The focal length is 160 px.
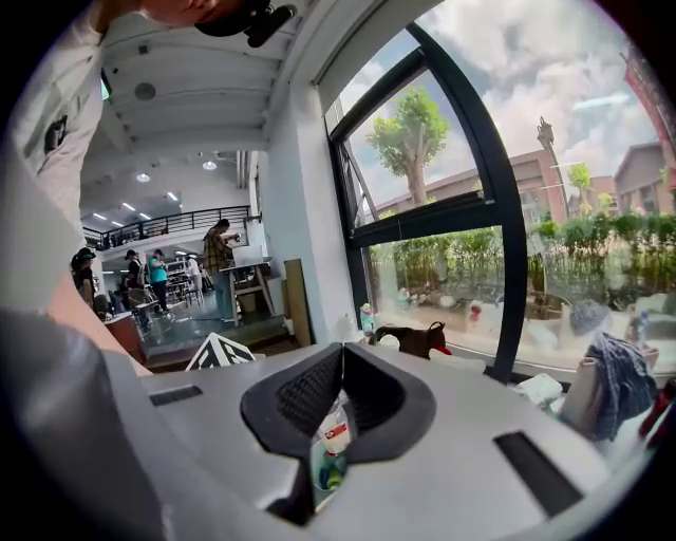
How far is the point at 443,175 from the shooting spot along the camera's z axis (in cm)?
57.6

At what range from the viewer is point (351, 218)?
106.5 centimetres

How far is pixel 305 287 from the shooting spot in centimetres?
125.2

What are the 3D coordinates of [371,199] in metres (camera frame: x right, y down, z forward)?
(0.184, -0.451, 1.006)

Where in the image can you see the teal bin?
(330, 471)

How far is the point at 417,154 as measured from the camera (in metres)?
0.645

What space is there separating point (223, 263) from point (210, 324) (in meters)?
0.919

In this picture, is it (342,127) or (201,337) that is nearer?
(342,127)

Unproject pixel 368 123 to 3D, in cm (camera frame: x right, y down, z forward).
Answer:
(15.9, -93.6, 82.3)

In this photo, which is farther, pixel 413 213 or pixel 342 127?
pixel 342 127

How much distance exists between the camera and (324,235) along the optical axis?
1.025 m

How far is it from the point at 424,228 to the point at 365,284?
2.087 feet

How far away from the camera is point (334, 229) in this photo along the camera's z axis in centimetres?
106.4

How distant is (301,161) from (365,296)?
1.059m

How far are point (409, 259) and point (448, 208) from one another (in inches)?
17.43

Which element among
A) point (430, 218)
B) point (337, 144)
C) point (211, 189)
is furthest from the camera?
point (211, 189)

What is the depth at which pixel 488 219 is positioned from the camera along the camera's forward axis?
42.6 cm

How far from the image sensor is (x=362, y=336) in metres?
1.045
